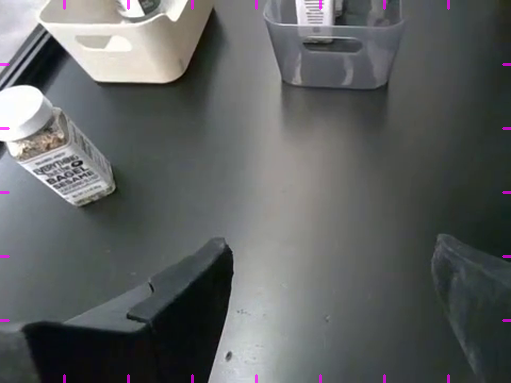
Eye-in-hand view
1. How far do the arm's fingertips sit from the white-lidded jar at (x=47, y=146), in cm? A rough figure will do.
It's 27 centimeters.
